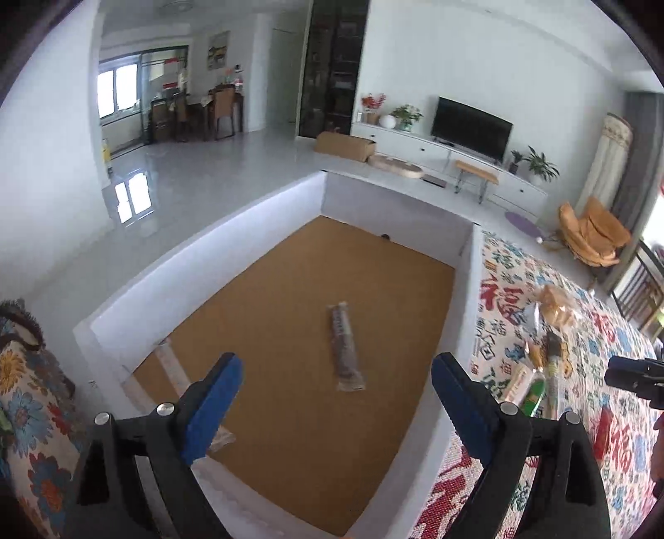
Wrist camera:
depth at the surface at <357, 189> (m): 0.439
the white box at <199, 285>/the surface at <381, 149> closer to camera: white box at <199, 285>
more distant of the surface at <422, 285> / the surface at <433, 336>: surface at <422, 285>
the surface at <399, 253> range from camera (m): 0.437
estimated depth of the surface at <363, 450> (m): 0.201
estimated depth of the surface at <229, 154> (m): 2.548
